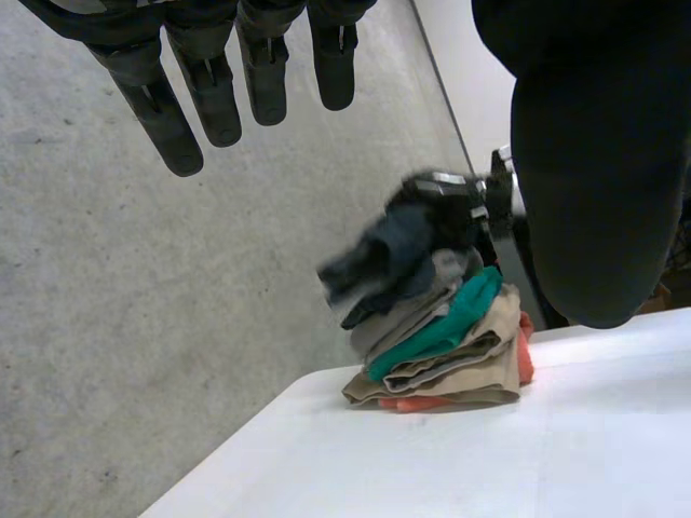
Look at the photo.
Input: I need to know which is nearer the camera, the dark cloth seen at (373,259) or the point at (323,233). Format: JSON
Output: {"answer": "dark cloth seen at (373,259)"}
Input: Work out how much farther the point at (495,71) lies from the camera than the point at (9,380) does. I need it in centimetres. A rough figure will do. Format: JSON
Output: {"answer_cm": 187}
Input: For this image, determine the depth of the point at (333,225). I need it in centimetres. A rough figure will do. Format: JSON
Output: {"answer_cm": 123}
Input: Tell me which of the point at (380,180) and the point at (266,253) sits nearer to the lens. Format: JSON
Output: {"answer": "point at (266,253)"}
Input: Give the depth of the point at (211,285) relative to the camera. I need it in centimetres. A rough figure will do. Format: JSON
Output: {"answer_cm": 82}
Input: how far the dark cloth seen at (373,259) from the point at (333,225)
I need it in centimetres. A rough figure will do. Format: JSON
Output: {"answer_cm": 72}
